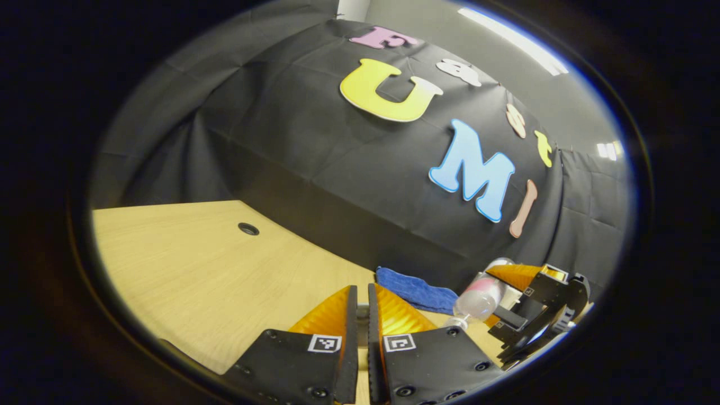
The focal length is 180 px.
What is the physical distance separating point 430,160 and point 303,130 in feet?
1.37

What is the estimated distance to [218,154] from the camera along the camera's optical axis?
453mm

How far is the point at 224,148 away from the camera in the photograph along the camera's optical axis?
1.490 feet

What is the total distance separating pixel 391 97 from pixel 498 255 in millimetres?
834

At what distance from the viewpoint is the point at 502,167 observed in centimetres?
55.6

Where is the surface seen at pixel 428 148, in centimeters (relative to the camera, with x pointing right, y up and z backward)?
(22.4, 22.3, -53.3)

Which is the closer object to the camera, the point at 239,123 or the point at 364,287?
the point at 364,287

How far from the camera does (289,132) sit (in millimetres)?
484

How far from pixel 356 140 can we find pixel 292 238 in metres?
0.39

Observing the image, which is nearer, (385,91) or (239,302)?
(239,302)

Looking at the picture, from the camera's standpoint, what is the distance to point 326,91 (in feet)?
1.57

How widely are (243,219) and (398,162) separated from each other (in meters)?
0.49

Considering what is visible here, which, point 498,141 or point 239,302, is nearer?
point 239,302

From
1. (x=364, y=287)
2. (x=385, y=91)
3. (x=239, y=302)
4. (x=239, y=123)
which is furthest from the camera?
(x=385, y=91)

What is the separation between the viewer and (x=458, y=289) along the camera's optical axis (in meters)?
0.58

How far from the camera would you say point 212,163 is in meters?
0.45

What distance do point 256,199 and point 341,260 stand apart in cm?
35.0

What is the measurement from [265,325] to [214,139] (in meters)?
0.66

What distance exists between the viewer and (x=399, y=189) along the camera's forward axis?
1.753 feet

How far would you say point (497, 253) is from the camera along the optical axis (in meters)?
0.58

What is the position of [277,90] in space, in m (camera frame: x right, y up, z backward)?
(-0.287, 0.465, -0.445)

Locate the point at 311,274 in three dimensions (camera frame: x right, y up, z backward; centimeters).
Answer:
(-10.3, -16.0, -35.1)

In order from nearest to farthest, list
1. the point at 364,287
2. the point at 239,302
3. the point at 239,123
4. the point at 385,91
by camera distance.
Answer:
the point at 239,302, the point at 364,287, the point at 239,123, the point at 385,91
